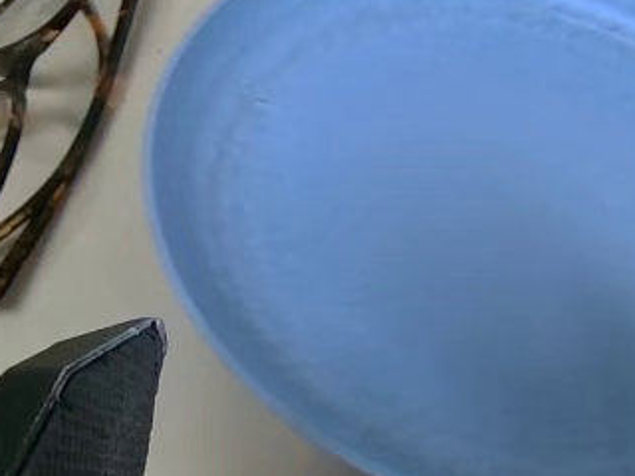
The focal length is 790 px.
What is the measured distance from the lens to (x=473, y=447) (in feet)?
0.553

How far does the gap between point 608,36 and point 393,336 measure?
0.136 meters

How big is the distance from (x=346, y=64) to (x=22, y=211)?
0.103 metres

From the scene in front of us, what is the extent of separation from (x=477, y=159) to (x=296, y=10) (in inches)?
2.82

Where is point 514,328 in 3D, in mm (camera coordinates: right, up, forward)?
(49, -23, 192)

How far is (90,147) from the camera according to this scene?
0.229 meters

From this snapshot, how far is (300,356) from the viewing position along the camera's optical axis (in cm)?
18.2

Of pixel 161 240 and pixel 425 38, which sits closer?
pixel 161 240

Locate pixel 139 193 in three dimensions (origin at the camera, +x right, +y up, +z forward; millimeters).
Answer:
(-48, 12, 219)

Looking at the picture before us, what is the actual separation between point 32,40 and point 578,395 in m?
0.182

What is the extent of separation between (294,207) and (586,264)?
0.260ft

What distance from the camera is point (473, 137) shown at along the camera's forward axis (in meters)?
0.230

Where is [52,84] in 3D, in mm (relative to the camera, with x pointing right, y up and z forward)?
(-79, 46, 243)

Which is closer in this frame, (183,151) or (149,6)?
(183,151)

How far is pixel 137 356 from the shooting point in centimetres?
9.3

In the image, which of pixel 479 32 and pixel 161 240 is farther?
pixel 479 32

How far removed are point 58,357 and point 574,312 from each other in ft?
0.485

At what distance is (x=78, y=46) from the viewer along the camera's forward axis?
254 millimetres

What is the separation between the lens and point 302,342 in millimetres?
185

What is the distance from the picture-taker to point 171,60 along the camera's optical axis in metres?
0.210

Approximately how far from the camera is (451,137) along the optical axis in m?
0.229
